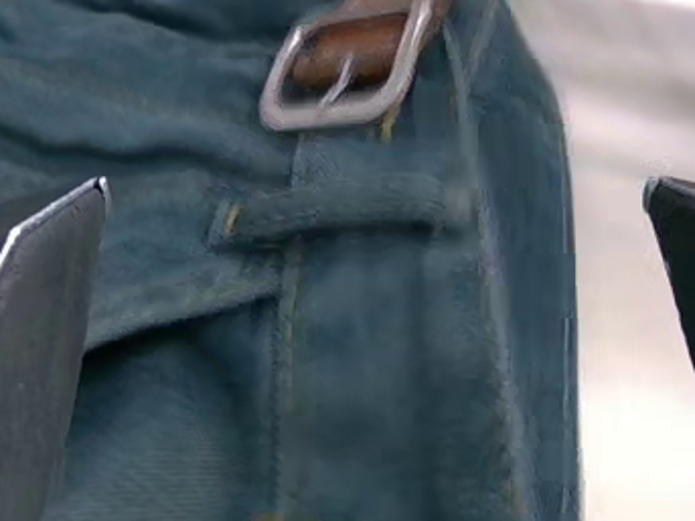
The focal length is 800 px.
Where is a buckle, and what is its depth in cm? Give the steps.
Location: (345, 106)
Endpoints: (266, 83), (418, 55)
Span in the image = sqrt((418 - 266)^2 + (83 - 55)^2) = 155 px
Actual span: about 4.2 cm
Depth = focal length * actual span / span in the image = 800 * 4.2 / 155 = 21.7 cm
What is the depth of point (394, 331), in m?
0.17
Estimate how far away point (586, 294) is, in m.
0.20
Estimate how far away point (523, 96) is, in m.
0.24
